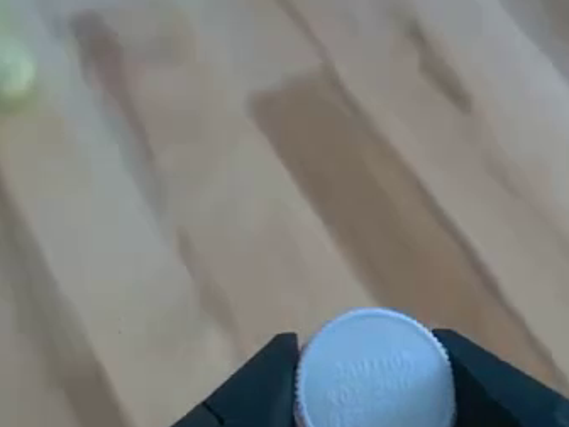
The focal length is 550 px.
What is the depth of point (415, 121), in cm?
22.1
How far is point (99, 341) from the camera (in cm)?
17.5
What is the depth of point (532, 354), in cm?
19.5
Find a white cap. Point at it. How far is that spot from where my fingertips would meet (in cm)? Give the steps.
Where the fingertips would meet: pixel (373, 356), depth: about 10.9 cm
White cap: pixel (373, 370), depth: about 8.9 cm
Forward = object depth - fingertip depth = 8.9 - 10.9 = -2.0 cm
Right of the fingertips: about -0.2 cm
Down from the fingertips: about -0.1 cm
Straight-line distance = sqrt(forward^2 + right^2 + down^2) = sqrt((-2.0)^2 + (-0.2)^2 + (-0.1)^2) = 2.0 cm
